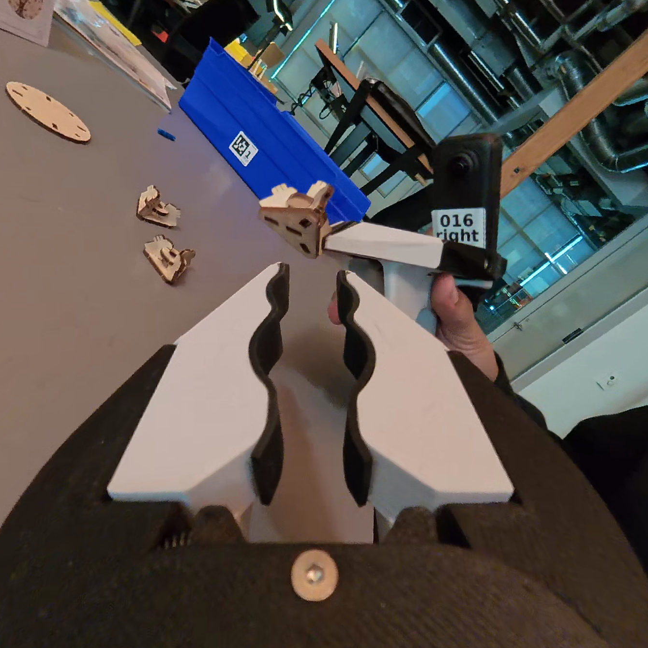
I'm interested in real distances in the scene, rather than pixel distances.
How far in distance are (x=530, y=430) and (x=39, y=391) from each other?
15.3cm

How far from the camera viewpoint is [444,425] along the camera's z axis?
7.6 cm

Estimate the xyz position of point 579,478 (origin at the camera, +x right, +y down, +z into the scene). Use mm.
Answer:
(44, 26, 68)

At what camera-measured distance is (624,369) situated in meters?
2.724

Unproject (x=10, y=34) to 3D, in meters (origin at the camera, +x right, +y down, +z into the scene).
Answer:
(-0.261, -0.242, 0.314)

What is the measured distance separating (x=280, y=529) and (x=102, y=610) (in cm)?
14.3

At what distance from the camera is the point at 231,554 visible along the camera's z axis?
0.175ft

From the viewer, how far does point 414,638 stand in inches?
1.83

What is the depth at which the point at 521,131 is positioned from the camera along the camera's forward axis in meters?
4.812

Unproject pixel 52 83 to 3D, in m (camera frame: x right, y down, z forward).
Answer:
(-0.220, -0.195, 0.307)

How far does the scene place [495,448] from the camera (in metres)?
0.072

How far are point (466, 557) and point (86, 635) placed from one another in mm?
47

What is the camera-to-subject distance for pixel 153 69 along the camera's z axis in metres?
0.596

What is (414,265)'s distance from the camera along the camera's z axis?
0.624 ft

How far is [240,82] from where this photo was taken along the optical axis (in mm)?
524
